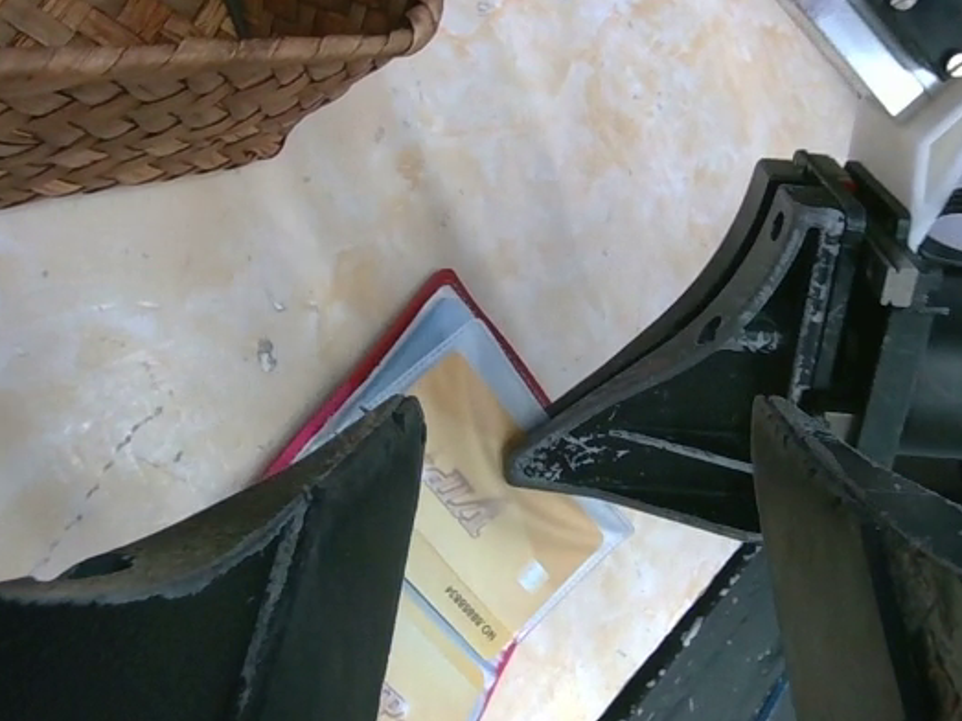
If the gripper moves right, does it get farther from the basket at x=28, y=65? yes
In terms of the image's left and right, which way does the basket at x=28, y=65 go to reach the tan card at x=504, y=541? right
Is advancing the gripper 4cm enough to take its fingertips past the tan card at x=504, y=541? yes
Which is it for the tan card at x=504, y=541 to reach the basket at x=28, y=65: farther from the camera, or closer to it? closer
